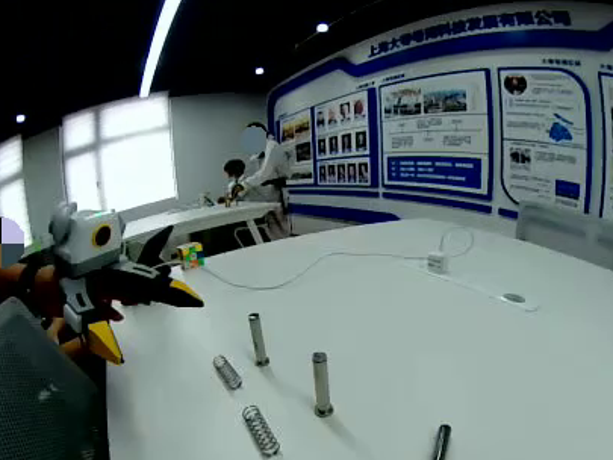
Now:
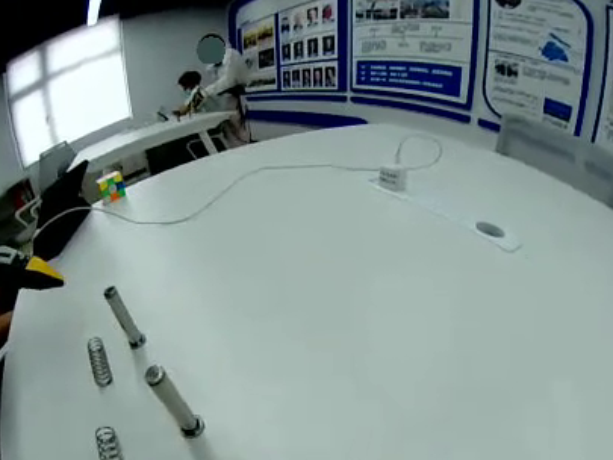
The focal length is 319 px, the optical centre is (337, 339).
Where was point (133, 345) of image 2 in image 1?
[259, 364]
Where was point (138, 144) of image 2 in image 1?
[189, 225]
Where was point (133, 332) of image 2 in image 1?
[262, 353]
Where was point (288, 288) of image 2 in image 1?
[377, 334]
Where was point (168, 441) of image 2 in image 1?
[305, 419]
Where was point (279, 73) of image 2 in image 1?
[315, 167]
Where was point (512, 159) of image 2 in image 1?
[530, 243]
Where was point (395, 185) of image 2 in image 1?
[440, 269]
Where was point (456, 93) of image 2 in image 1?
[478, 184]
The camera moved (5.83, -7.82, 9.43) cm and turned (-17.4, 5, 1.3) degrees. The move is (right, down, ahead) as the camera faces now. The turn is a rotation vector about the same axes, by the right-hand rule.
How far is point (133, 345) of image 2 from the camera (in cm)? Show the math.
Match in image 1: (259, 364)
Lens distortion: too large to triangulate
Estimated depth ≈ 23.1 cm
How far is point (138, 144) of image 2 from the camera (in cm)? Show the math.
Match in image 1: (189, 225)
Lens distortion: too large to triangulate
Estimated depth ≈ 140.3 cm
